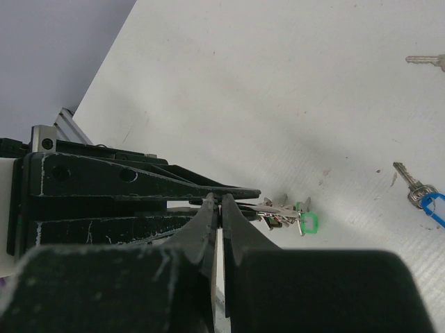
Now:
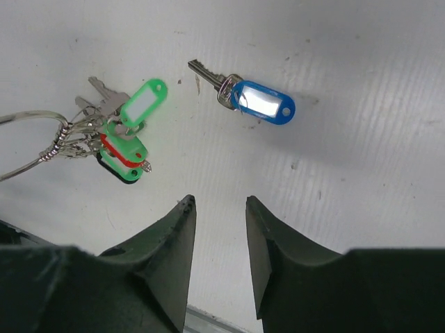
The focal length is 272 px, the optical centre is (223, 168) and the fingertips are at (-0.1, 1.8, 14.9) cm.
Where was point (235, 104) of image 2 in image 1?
[423, 206]
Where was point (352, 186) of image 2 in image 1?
out of view
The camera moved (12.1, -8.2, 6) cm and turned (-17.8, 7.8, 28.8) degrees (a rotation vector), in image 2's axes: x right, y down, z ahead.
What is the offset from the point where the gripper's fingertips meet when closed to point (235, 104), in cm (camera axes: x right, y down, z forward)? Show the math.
Match in image 1: (423, 206)
Lens distortion: small
Without the rotation = (423, 206) rotated by (17.8, -7.8, -28.8) degrees = (355, 34)
Parallax in x = 355 − 235 = 120 px
Pixels from centre = 355 − 223 = 132 px
Depth = (focal length × move right − pixels from centre × move ahead) / parallax = (272 × 12.1 − 132 × 6) / 120 = (3291.2 − 792) / 120 = 2499.2 / 120 = 20.8 cm
Right of the camera = (x − centre x) × depth / focal length = (235 − 223) × 20.8 / 272 = 0.9 cm
Down from the camera = (y − centre y) × depth / focal length = (104 − 168) × 20.8 / 272 = -4.9 cm
Offset = (right, down, depth) − fingertips = (0.9, -4.9, 20.8) − (-0.1, 1.8, 14.9) = (1.0, -6.7, 5.9) cm
Between the fingers? no
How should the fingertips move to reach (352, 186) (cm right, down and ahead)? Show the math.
Match in image 1: out of view, so can't triangulate
Depth by eye ≈ 19.4 cm
Right of the camera = (x − centre x) × depth / focal length = (352 − 223) × 19.4 / 272 = 9.2 cm
Down from the camera = (y − centre y) × depth / focal length = (186 − 168) × 19.4 / 272 = 1.3 cm
Offset = (right, down, depth) − fingertips = (9.2, 1.3, 19.4) − (-0.1, 1.8, 14.9) = (9.3, -0.5, 4.5) cm
Between the fingers? no
